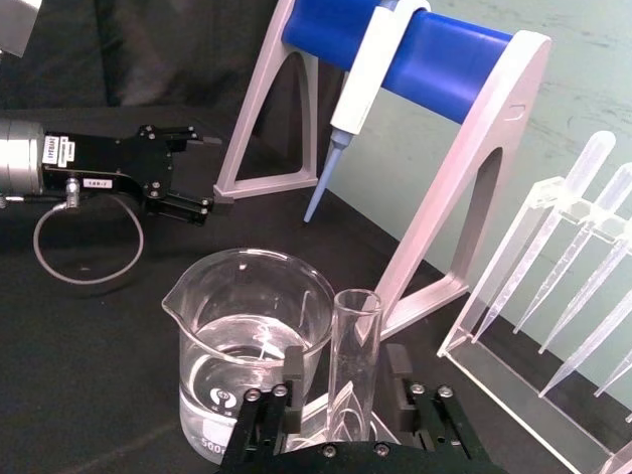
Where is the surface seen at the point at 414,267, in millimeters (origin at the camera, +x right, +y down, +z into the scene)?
(83, 26, 336)

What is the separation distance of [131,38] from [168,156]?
1.431ft

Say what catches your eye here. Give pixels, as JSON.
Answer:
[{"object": "tilted test tube", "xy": [358, 327]}, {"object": "beaker", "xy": [246, 338]}]

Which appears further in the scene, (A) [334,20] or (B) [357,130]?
(A) [334,20]

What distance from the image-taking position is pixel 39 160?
29.6 centimetres

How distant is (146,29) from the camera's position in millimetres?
659

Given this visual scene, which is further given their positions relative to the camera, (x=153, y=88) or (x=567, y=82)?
(x=153, y=88)

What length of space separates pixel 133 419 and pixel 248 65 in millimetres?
689

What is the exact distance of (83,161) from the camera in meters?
0.315

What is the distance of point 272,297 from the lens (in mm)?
279

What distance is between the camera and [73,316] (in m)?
0.333

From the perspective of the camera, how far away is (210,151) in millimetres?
640

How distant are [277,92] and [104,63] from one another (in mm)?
355

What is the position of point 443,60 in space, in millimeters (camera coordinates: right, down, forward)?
(102, -141, 314)

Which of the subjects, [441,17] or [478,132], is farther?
[441,17]

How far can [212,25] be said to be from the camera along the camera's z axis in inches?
27.95

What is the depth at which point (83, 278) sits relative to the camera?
0.366m

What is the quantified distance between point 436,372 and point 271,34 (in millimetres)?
404
